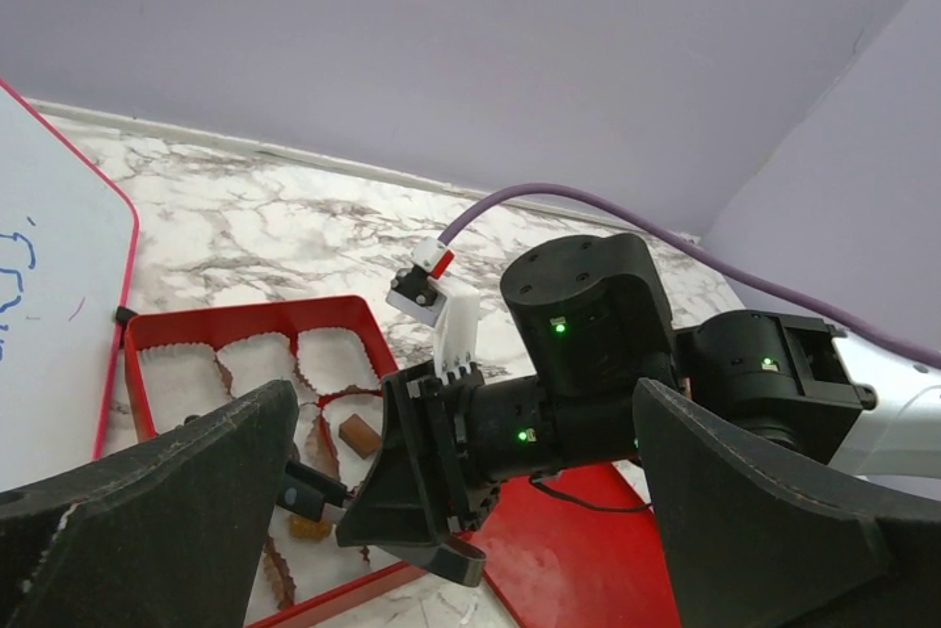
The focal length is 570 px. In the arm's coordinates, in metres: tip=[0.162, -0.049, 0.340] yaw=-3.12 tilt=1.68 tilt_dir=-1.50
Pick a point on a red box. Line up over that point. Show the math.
Red box: pixel (213, 326)
Spot straight below the gripper: below the image
Offset right in the image: about -0.119 m
Offset up in the image: about 0.253 m
Image right, in the arm's axes = (cos(yaw), sin(yaw)) = (cos(-3.12), sin(-3.12)) = (-1.000, -0.022)
Image up, in the arm's axes = (-sin(yaw), cos(yaw)) = (0.022, -1.000)
Move = offset right * image right + offset up * image up = -0.119 * (-1.000, -0.022) + 0.253 * (0.022, -1.000) = (0.125, -0.250) m
Target = tip + move = (0.162, -0.049) + (0.125, -0.250) = (0.287, -0.299) m
Length of the move = sqrt(0.125^2 + (-0.250)^2) = 0.280 m
Lined up to begin with (within 0.02 m)? 0.280 >= 0.02, so no
